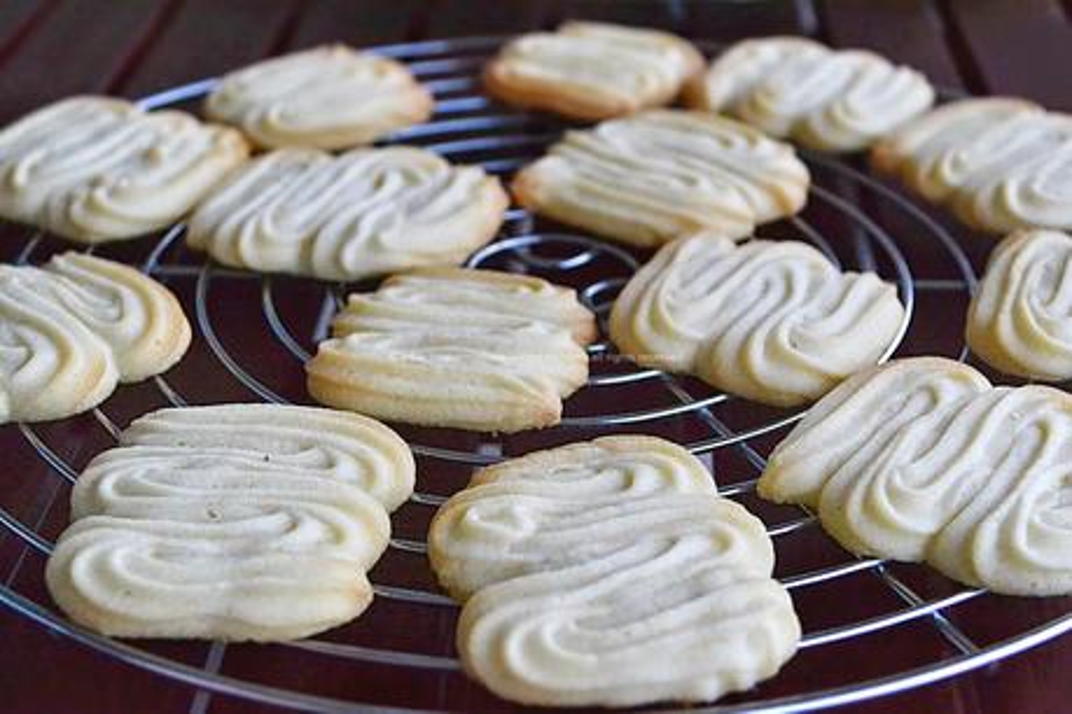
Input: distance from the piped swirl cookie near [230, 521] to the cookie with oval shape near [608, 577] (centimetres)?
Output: 6.1
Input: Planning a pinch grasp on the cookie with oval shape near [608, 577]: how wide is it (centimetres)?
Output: 5.6
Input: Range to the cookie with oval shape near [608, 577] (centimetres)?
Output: 33.6
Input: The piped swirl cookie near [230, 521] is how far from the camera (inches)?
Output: 13.7
